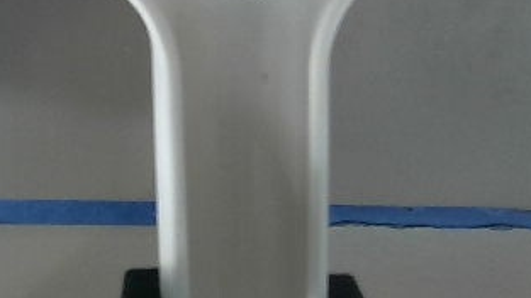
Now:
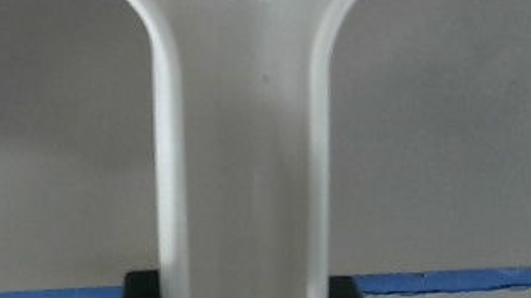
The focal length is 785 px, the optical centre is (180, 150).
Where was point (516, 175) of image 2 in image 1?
[501, 119]
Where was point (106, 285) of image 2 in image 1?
[123, 200]
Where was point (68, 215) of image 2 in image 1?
[91, 133]
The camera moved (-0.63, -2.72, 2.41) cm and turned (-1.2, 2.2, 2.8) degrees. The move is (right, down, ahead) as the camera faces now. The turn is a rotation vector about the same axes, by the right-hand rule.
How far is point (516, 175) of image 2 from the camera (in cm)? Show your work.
In image 1: (501, 119)
Lens distortion: small
Without the rotation = (501, 119) rotated by (1.2, -2.2, -2.8) degrees = (464, 88)
Disparity in y = 88 - 175 = -87 px
Pixels from centre = 88 - 150 = -62 px
Depth = (focal length * move down - pixels from centre * move ahead) / disparity = (785 * (-2.72) - (-62) * 2.41) / (-87) = (-2135.2 - (-149.42)) / (-87) = -1985.78 / (-87) = 22.8 cm
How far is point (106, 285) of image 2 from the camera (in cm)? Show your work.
In image 1: (123, 200)
Lens distortion: small
Without the rotation = (123, 200) rotated by (1.2, -2.2, -2.8) degrees = (95, 187)
Disparity in y = 187 - 285 = -98 px
Pixels from centre = 187 - 150 = 37 px
Depth = (focal length * move down - pixels from centre * move ahead) / disparity = (785 * (-2.72) - 37 * 2.41) / (-98) = (-2135.2 - 89.17) / (-98) = -2224.37 / (-98) = 22.7 cm
